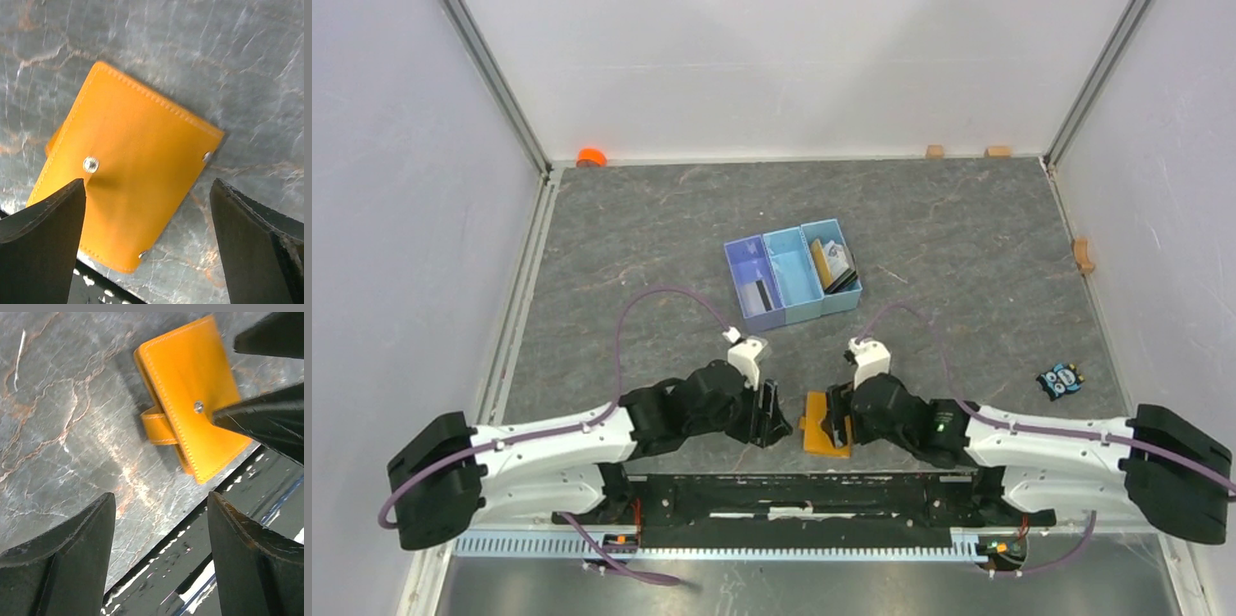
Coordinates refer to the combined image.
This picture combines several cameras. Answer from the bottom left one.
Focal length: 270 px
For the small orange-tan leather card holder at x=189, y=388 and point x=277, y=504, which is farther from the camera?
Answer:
Point x=277, y=504 lies farther out.
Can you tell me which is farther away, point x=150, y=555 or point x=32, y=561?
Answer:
I think point x=150, y=555.
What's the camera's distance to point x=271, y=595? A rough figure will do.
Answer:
About 60 millimeters from the camera.
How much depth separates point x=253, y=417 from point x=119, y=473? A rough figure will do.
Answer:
32 millimeters.
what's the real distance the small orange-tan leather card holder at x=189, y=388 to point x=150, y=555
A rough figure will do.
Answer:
I'd say 132 millimeters.
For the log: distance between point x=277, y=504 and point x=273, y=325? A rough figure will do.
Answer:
174 millimeters or so.
